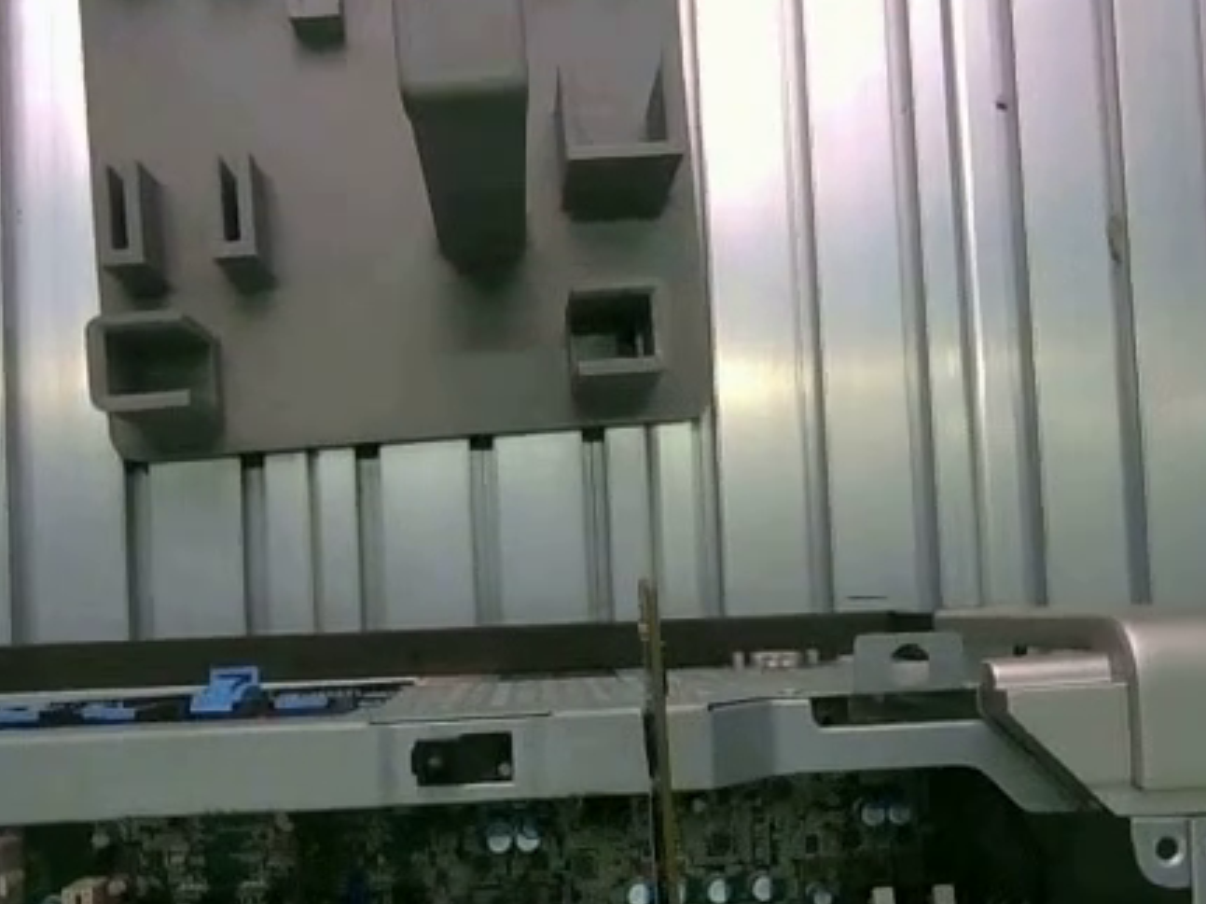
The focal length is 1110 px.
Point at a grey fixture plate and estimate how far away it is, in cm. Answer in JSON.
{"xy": [300, 258], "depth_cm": 38.3}
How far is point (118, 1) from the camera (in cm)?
38.2
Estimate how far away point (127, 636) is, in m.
0.377
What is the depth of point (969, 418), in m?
0.405
